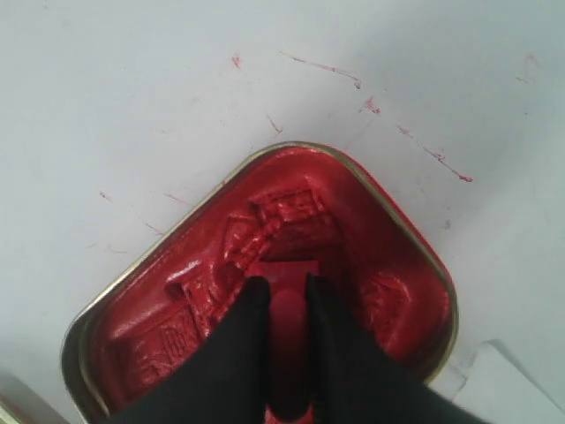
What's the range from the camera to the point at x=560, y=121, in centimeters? Around 19.2 centimeters.
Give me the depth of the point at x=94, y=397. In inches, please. Approximately 6.4 inches.
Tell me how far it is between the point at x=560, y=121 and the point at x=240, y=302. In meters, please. Close to 0.171 meters.
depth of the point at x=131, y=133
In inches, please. Close to 7.5 inches.
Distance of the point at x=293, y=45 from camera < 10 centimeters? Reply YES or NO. NO.
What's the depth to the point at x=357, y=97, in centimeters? 19.1 centimeters from the camera.
